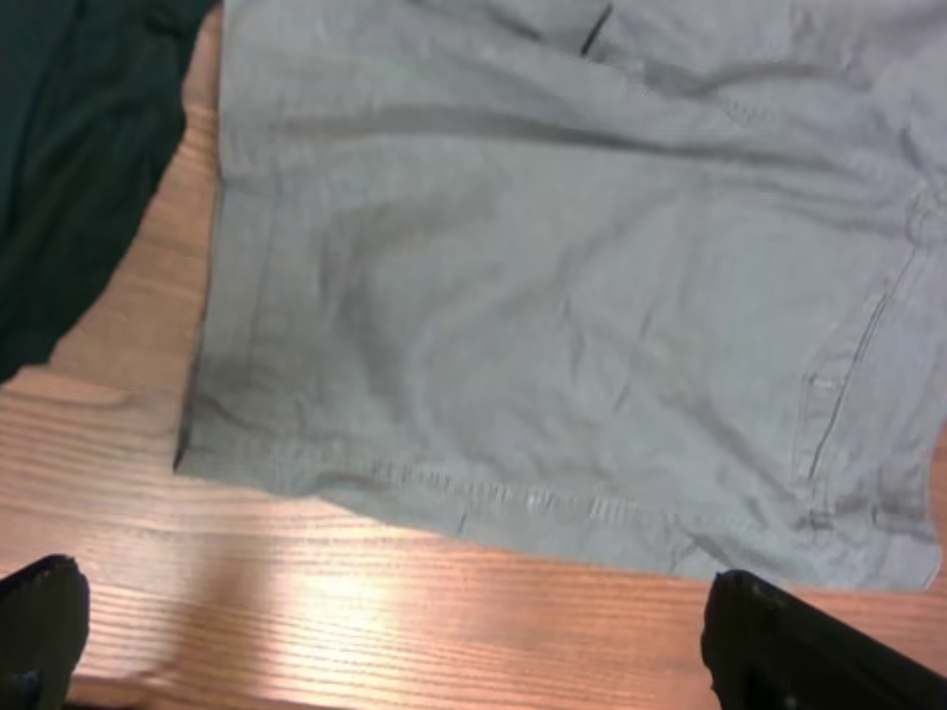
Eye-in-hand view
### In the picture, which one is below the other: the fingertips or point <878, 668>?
Point <878, 668>.

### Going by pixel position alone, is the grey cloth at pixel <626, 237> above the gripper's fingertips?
Yes.

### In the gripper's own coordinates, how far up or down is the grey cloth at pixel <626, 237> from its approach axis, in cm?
3.2 cm down.

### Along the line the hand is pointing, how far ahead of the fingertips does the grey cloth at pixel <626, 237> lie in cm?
31.5 cm.

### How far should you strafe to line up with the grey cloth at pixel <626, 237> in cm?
13.6 cm to the right.

